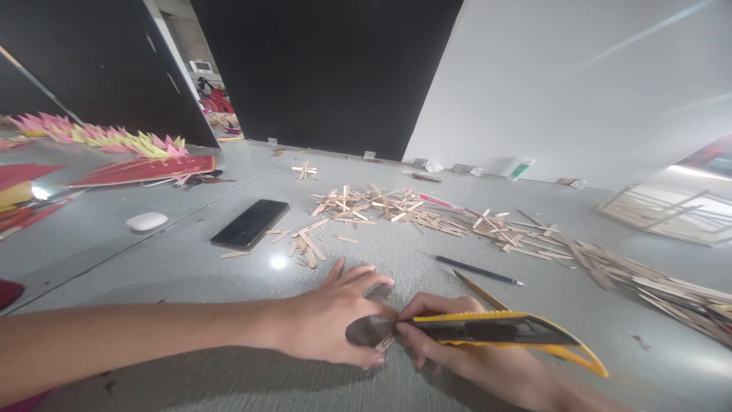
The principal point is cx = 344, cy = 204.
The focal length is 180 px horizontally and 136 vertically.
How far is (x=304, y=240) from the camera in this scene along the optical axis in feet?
1.12

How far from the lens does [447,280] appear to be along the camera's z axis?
289mm

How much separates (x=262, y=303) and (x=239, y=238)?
18.9 cm

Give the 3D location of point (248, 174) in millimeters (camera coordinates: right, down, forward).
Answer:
(-304, -126, 571)

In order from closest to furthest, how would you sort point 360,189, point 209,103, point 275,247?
point 275,247 < point 360,189 < point 209,103

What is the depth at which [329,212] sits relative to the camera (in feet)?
1.40

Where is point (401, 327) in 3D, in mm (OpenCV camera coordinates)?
(62, 175, 192)

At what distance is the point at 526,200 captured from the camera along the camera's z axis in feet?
1.78

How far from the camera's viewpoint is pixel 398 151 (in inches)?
29.19

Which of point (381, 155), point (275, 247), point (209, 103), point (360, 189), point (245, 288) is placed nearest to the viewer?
point (245, 288)

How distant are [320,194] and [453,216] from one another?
1.124 feet

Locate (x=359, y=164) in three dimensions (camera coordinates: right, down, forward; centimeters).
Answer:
(6.3, -20.7, 70.7)

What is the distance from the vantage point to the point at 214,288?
0.26 metres

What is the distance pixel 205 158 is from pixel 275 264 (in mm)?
627

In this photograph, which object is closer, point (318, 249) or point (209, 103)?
point (318, 249)

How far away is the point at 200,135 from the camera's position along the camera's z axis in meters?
0.72

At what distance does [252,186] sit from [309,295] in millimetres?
435

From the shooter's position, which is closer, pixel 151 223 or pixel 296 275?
pixel 296 275

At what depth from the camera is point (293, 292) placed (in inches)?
10.14

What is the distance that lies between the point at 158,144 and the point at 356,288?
3.185ft

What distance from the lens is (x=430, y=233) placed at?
0.38m

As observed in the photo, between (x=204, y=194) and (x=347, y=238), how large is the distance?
402 mm
